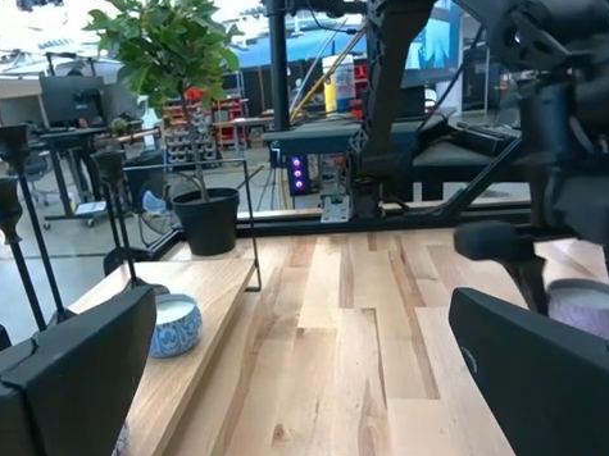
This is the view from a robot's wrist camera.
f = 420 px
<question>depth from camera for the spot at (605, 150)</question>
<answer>Maybe 32.9 cm.</answer>
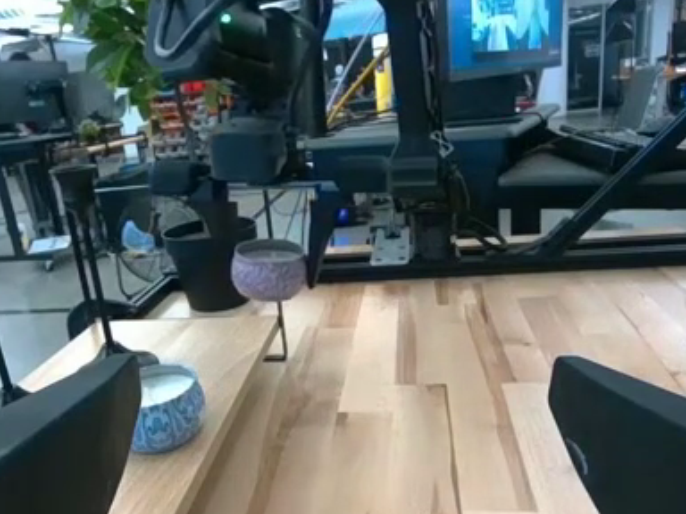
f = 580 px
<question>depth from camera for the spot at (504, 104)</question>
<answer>Maybe 102.9 cm.</answer>
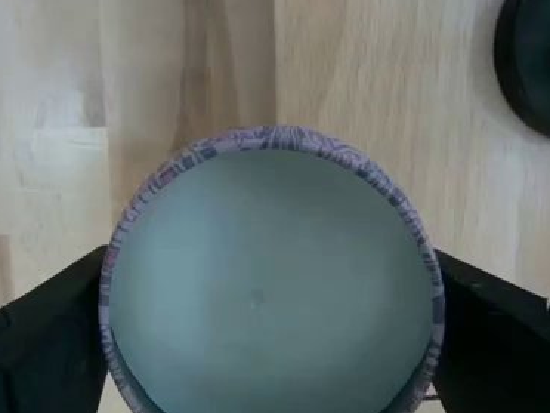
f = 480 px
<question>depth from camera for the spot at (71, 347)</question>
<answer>Maybe 7.6 cm.</answer>
